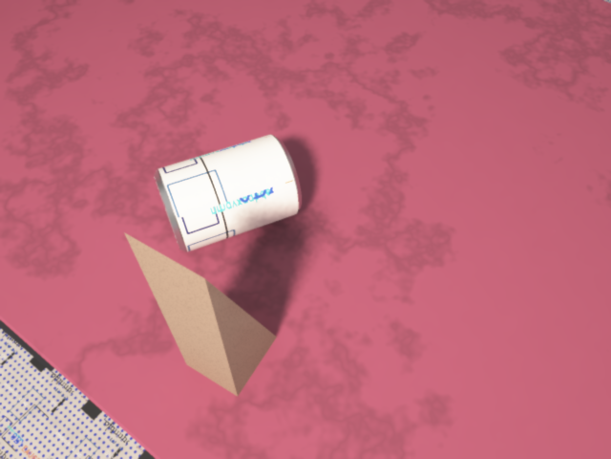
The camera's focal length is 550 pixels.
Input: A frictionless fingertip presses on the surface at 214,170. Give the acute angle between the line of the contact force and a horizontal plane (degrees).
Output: 87
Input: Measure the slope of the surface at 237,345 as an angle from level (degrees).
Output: 90
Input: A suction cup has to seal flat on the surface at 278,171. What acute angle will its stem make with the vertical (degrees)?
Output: 31
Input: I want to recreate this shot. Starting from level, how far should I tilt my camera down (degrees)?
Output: 57
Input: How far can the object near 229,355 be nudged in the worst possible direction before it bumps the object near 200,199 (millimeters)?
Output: 54
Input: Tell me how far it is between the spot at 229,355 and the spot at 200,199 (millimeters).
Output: 139
